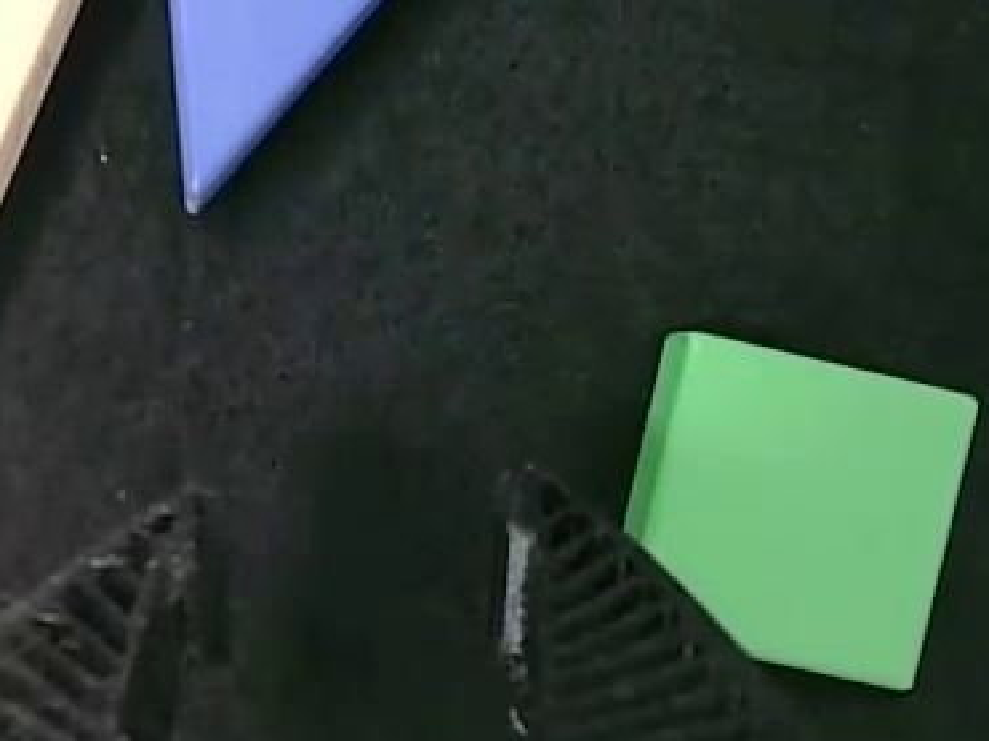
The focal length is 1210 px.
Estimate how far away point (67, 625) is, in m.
0.101
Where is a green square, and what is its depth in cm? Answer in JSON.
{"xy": [795, 489], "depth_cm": 14.0}
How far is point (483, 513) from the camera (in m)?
0.146
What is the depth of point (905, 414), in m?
0.140
